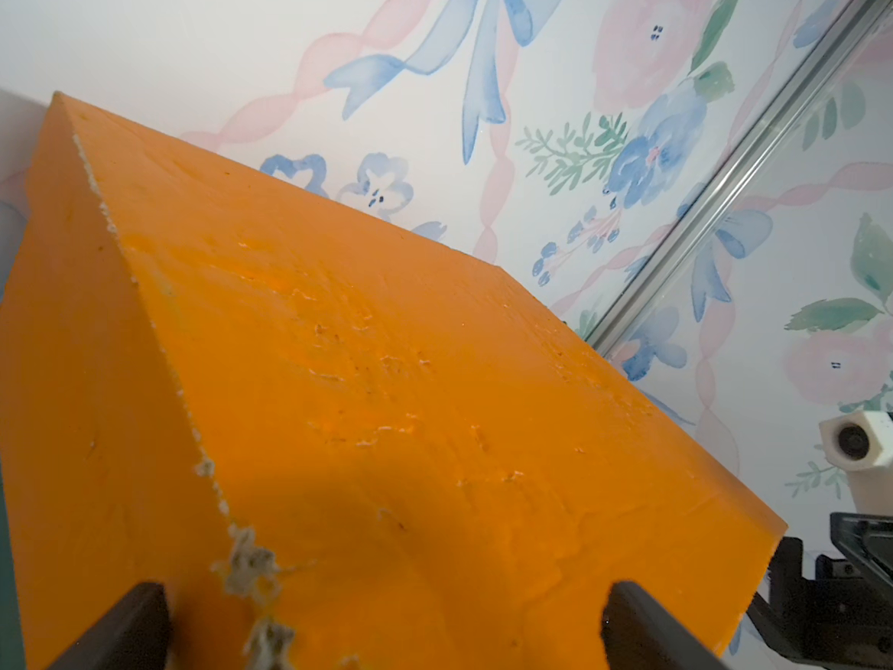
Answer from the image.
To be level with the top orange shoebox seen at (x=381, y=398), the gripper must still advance 2.5 in.
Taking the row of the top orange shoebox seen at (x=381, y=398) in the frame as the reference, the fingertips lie below it.
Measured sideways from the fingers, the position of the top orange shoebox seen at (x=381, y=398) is 0.1 in left.
